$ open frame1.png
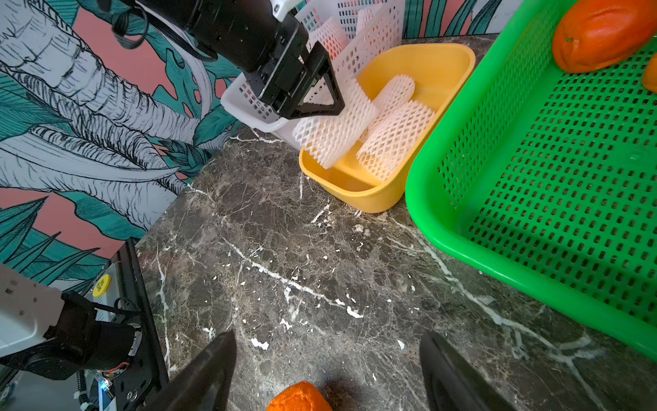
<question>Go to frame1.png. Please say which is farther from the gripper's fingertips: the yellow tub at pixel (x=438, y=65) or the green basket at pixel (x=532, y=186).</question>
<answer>yellow tub</answer>
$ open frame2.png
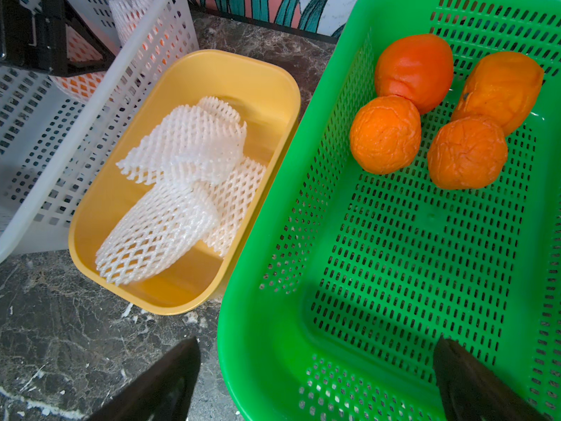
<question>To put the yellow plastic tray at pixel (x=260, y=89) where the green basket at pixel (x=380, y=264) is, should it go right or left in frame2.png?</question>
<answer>right</answer>
